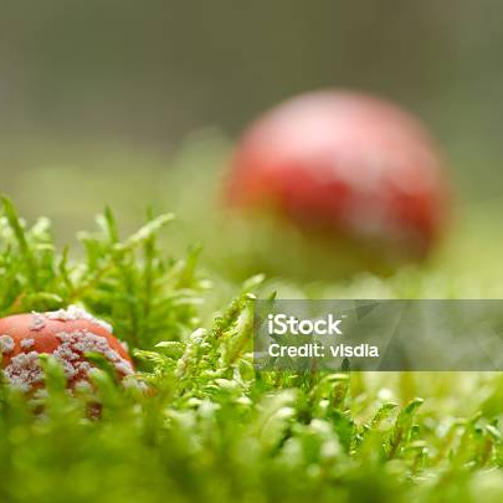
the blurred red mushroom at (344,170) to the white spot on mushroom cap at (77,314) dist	20.3 cm.
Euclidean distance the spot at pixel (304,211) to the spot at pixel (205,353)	19.4 cm.
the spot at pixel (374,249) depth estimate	38.3 cm.
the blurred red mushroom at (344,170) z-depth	39.1 cm.
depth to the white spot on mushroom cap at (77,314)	20.1 cm.
